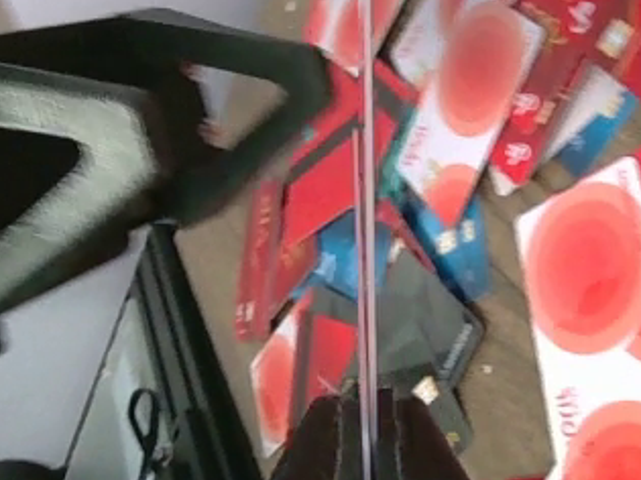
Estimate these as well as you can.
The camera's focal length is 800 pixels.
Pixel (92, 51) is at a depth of 0.214 meters.
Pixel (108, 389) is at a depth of 0.696 meters.
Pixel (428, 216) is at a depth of 0.327 meters.
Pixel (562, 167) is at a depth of 0.264 meters.
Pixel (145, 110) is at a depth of 0.145 meters.
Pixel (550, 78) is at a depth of 0.268 meters.
